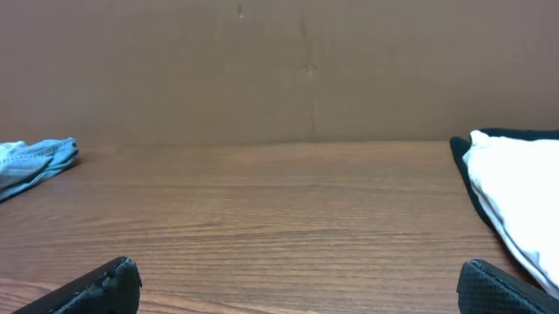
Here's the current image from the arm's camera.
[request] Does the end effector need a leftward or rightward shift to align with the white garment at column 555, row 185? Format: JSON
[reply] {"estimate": "right"}
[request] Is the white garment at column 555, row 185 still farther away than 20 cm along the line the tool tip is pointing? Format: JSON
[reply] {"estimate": true}
